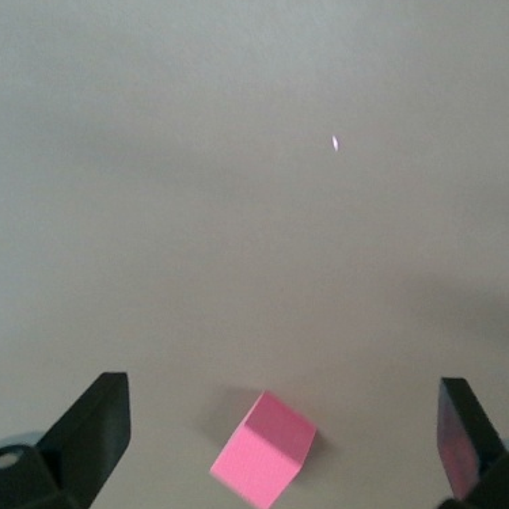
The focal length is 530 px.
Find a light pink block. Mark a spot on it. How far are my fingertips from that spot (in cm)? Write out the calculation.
Where the fingertips would meet: pixel (284, 404), depth ≈ 16.4 cm
Light pink block: pixel (266, 449), depth ≈ 44.2 cm
Forward = object depth - fingertip depth = 44.2 - 16.4 = 27.8 cm
Right of the fingertips ≈ -3.3 cm
Down from the fingertips ≈ 14.4 cm
Distance = √(forward² + right² + down²) = √(27.8² + (-3.3)² + 14.4²) = 31.5 cm
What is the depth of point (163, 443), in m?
0.529
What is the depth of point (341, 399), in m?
0.479
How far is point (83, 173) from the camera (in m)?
0.488
